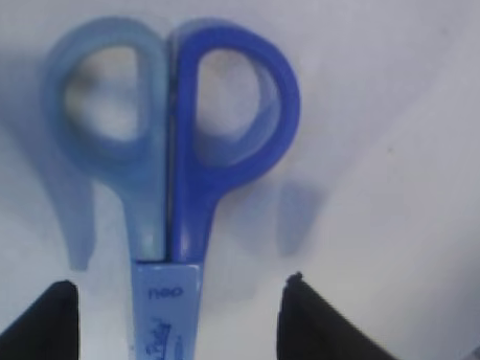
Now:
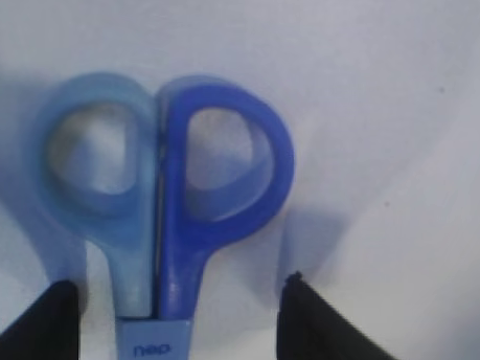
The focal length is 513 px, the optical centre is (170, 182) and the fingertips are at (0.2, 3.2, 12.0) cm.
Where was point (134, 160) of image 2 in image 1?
[146, 105]
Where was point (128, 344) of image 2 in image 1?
[143, 287]
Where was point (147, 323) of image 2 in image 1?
[161, 267]
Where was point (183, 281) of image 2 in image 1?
[194, 226]
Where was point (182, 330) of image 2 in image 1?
[193, 274]
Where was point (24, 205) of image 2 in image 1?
[42, 151]
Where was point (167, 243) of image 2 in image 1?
[179, 187]
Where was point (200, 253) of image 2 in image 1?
[210, 198]
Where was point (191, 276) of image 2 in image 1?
[202, 221]
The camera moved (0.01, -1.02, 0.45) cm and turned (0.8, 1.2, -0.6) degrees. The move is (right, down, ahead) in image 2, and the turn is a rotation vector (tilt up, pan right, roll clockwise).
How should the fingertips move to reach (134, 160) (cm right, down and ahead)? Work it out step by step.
Match in image 1: (146, 105)
Lens distortion: small
Without the rotation = (146, 105) rotated by (-0.8, -1.2, 0.6) degrees = (136, 112)
Disparity in y = 112 − 160 = -48 px
Pixels from centre = 112 − 182 = -70 px
Depth = (focal length × move down − pixels from centre × move ahead) ÷ disparity = (513 × (-1.02) − (-70) × 0.45) ÷ (-48) = (-523.26 − (-31.5)) ÷ (-48) = -491.76 ÷ (-48) = 10.2 cm
Right of the camera = (x − centre x) × depth ÷ focal length = (134 − 170) × 10.2 ÷ 513 = -0.7 cm
Down from the camera = (y − centre y) × depth ÷ focal length = (160 − 182) × 10.2 ÷ 513 = -0.4 cm
Offset = (right, down, depth) − fingertips = (-0.7, -0.4, 10.2) − (0.2, 3.2, 12.0) = (-0.9, -3.6, -1.8) cm
Between the fingers? no
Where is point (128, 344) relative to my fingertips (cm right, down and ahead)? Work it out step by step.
Match in image 1: (143, 287)
Lens distortion: small
Without the rotation = (143, 287) rotated by (-0.8, -1.2, 0.6) degrees = (131, 294)
Disparity in y = 294 − 344 = -50 px
Pixels from centre = 294 − 182 = 112 px
Depth = (focal length × move down − pixels from centre × move ahead) ÷ disparity = (513 × (-1.02) − 112 × 0.45) ÷ (-50) = (-523.26 − 50.4) ÷ (-50) = -573.66 ÷ (-50) = 11.5 cm
Right of the camera = (x − centre x) × depth ÷ focal length = (128 − 170) × 11.5 ÷ 513 = -0.9 cm
Down from the camera = (y − centre y) × depth ÷ focal length = (344 − 182) × 11.5 ÷ 513 = 3.6 cm
Offset = (right, down, depth) − fingertips = (-0.9, 3.6, 11.5) − (0.2, 3.2, 12.0) = (-1.1, 0.4, -0.5) cm
Between the fingers? yes
